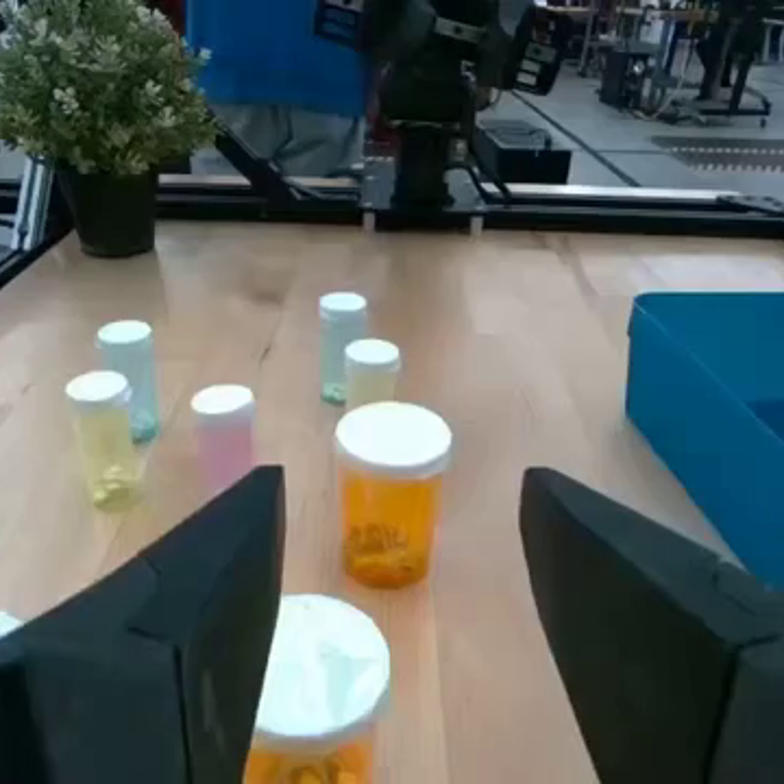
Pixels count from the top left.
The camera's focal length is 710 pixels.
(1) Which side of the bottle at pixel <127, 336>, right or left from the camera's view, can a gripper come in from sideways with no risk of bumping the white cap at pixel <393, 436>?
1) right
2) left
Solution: 2) left
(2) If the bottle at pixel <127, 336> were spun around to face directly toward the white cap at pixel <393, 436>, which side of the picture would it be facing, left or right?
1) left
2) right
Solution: 2) right
